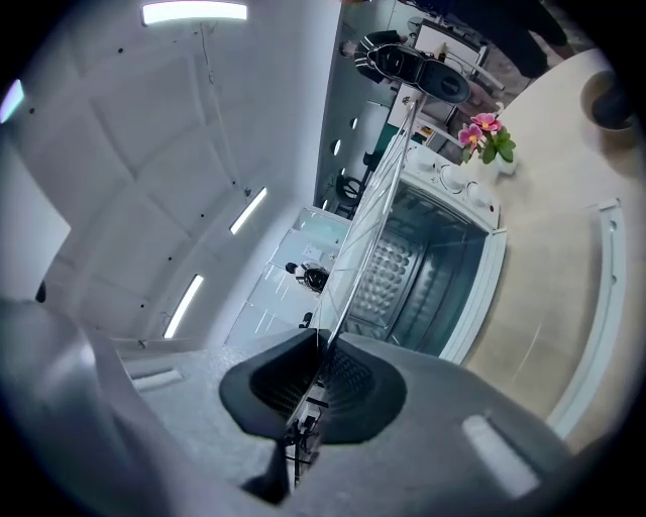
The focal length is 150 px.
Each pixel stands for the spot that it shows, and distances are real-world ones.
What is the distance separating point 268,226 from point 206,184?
2118mm

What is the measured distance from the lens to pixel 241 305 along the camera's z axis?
3394mm

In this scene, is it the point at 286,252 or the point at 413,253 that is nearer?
the point at 413,253

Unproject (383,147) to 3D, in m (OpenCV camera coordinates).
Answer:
(1.198, -2.067, 2.446)

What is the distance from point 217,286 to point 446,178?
4509 millimetres

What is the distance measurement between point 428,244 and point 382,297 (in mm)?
216

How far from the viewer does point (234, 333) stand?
122.30 inches

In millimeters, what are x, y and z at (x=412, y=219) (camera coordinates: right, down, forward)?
(217, -86, 324)

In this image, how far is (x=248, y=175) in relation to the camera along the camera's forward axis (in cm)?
342.7

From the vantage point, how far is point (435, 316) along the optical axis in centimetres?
28.2

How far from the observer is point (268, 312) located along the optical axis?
3.399 m

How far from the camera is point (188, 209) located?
7.899ft

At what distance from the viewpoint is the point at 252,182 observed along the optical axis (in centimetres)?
365.3

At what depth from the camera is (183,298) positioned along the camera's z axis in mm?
2040

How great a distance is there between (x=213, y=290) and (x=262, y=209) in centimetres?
265.2

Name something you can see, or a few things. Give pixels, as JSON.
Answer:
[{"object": "rack wire", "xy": [374, 213]}]

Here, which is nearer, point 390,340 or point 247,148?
point 390,340

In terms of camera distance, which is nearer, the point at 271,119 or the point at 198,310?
the point at 271,119
